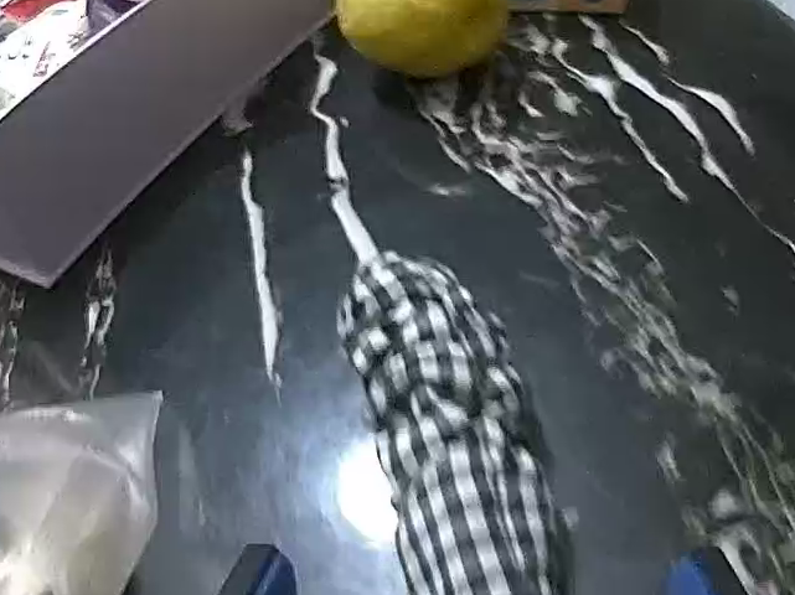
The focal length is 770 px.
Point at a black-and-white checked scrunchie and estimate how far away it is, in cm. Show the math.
Pixel: (461, 464)
Edges: (391, 499), (545, 459)
Apparent size = sqrt((545 - 391)^2 + (499 - 459)^2) = 159 px
Physical size: about 2.9 cm
Distance = focal length * physical size / apparent size = 770 * 2.9 / 159 = 14.0 cm
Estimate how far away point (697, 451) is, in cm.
15.2
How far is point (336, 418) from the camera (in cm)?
17.1
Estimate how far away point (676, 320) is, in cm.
17.5
